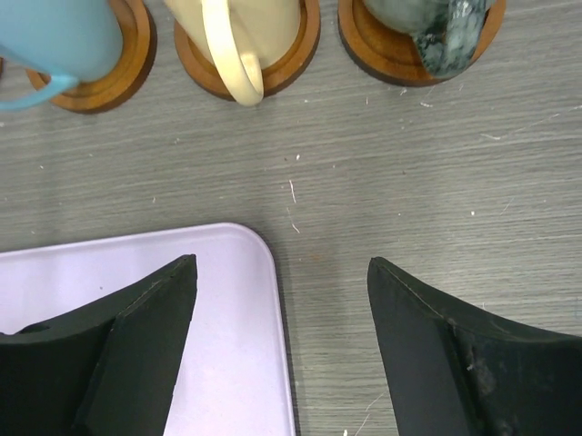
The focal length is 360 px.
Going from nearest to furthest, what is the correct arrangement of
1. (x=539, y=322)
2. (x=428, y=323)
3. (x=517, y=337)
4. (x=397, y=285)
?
(x=517, y=337), (x=428, y=323), (x=397, y=285), (x=539, y=322)

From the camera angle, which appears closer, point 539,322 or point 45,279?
point 539,322

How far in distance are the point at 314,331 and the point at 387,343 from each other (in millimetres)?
129

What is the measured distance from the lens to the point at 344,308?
244mm

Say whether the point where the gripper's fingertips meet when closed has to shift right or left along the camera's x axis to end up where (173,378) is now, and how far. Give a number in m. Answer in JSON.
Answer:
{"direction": "left", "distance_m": 0.036}

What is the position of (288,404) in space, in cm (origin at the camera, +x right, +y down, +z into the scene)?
(0.2, 12.1, 23.6)

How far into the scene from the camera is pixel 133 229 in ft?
0.886

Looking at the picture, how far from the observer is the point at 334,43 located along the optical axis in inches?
10.13

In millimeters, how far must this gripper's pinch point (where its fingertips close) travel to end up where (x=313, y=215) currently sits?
106

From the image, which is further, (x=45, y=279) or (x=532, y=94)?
(x=45, y=279)

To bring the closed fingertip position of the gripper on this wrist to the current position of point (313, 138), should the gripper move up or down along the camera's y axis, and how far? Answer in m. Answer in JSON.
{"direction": "up", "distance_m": 0.078}

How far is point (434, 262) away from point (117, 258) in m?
0.228

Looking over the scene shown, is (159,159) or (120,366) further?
(159,159)

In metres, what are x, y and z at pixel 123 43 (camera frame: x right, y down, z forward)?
(-0.124, -0.137, 0.270)

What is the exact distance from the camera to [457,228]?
0.237m

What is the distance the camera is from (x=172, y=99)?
0.273 metres

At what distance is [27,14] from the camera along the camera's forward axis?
0.193 metres

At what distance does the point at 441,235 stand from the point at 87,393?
0.222 meters

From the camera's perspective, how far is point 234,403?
0.814ft

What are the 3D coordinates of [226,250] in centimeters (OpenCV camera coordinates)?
(-4.2, 2.0, 25.6)

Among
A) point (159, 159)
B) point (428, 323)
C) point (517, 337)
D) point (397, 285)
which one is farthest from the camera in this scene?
point (159, 159)

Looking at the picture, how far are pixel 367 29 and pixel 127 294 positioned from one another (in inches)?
9.17

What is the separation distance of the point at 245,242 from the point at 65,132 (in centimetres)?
17.4

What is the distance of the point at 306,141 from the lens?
255 mm

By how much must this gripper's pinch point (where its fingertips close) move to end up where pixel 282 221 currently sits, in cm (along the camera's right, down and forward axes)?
(-0.1, -1.9, 10.5)

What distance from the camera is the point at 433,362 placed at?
0.085 m

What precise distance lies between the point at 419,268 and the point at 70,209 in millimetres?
265
